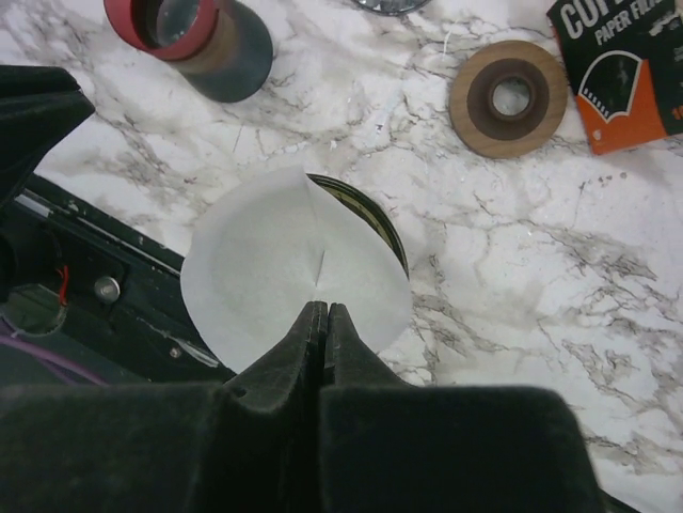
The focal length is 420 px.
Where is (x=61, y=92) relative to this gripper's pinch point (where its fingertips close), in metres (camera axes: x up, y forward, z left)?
(0.093, 0.033, 0.119)

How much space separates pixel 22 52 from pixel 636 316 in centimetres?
67.4

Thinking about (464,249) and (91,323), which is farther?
(91,323)

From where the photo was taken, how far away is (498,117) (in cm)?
35.5

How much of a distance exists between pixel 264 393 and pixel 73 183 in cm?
48.4

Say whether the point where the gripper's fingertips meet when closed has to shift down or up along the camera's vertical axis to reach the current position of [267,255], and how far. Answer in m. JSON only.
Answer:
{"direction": "up", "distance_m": 0.021}

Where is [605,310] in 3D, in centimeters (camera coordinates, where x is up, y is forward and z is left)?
(-4.9, 39.5, -24.9)

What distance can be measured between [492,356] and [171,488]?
0.428m

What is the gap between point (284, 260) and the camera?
0.704ft

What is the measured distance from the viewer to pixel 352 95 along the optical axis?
1.300ft

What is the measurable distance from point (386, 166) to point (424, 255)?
0.309 feet

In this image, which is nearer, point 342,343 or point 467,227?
point 342,343

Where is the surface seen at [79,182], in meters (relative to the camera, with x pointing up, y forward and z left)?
(0.084, 0.450, 0.288)

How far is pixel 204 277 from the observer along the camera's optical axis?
0.684ft

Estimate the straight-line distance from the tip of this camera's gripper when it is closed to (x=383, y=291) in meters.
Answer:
0.062

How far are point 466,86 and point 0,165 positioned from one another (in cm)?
34.0

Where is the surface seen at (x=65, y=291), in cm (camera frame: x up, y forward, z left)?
(-3.6, 46.7, 31.5)

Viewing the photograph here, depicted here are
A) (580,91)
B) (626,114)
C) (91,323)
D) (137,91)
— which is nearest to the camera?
(626,114)

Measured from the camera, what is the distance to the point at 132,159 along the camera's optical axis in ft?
1.434

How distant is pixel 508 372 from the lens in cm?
41.7

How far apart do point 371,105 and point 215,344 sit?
0.280 meters

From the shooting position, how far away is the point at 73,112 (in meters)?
0.173

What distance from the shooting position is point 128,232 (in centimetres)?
45.2

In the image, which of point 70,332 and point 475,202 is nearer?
point 475,202

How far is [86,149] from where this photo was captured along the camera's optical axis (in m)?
0.442

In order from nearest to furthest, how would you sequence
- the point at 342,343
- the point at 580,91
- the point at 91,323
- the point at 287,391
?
1. the point at 287,391
2. the point at 342,343
3. the point at 580,91
4. the point at 91,323

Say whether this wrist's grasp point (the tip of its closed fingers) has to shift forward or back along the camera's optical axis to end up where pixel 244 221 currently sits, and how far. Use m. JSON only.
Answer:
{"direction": "forward", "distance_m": 0.052}
